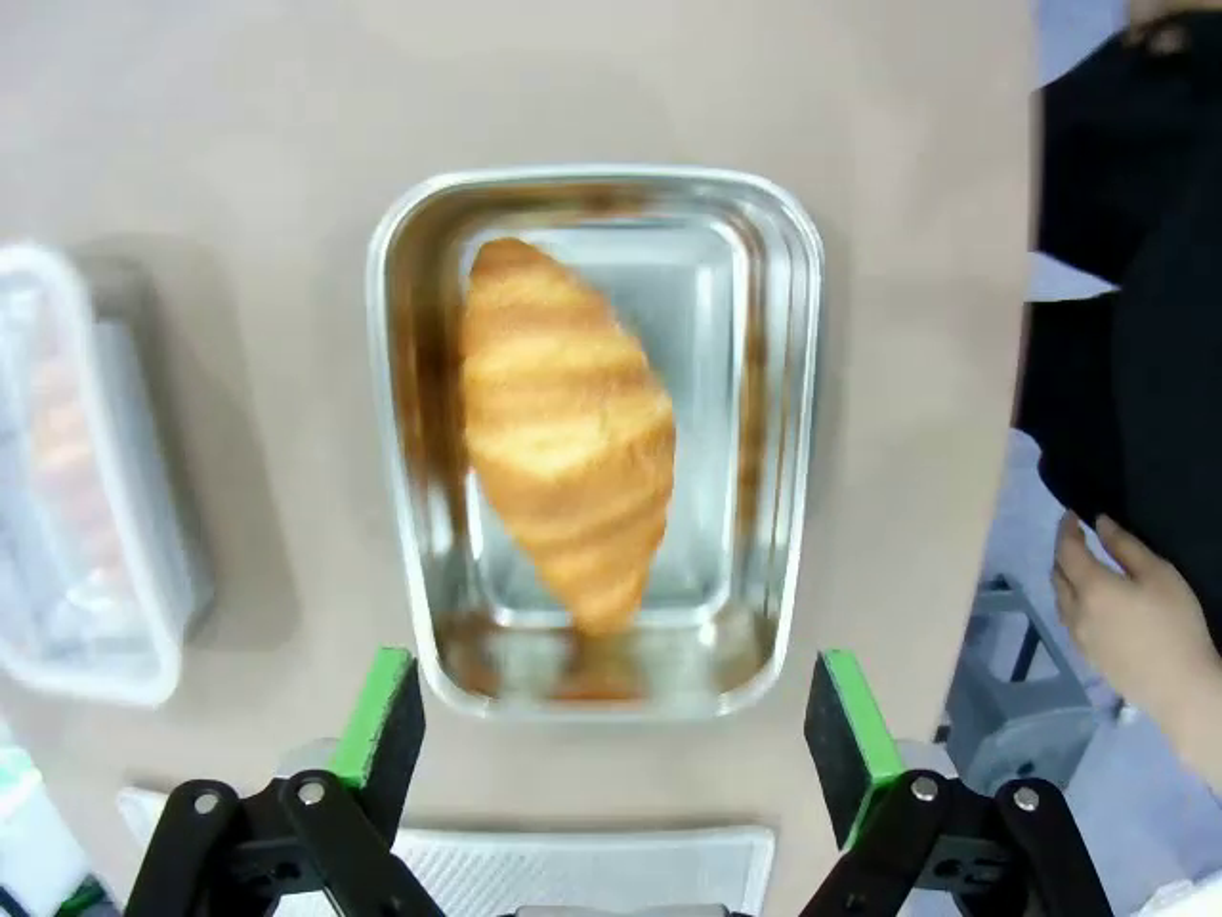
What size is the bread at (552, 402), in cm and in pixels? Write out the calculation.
Physical size ≈ 12.2 cm
Edge pixels: (476, 263), (647, 574)
Size in the image = √((647 − 476)² + (574 − 263)²) = 355 px
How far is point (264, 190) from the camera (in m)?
0.223
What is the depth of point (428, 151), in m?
0.220
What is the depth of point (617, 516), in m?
0.224
